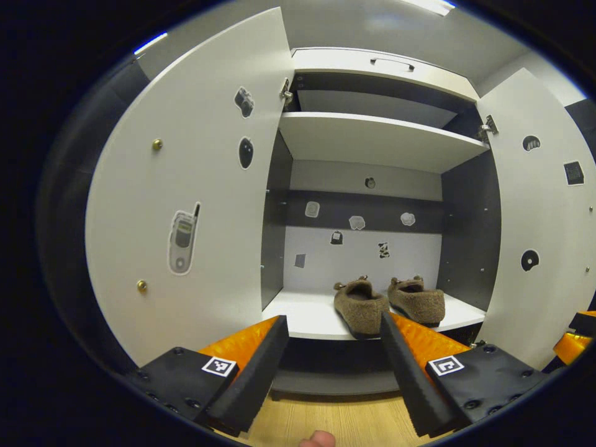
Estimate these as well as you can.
Could you estimate how far the back panel at x=365, y=248 is from the camera?
Answer:
Approximately 56.8 cm
What's the depth to point x=463, y=255?
Answer:
Approximately 39.7 cm
Work out how far the back panel at x=365, y=248 is from point x=299, y=305.
Answer:
Approximately 27.4 cm
What distance is point x=299, y=305 from the camera at?
Answer:
Approximately 45.7 cm
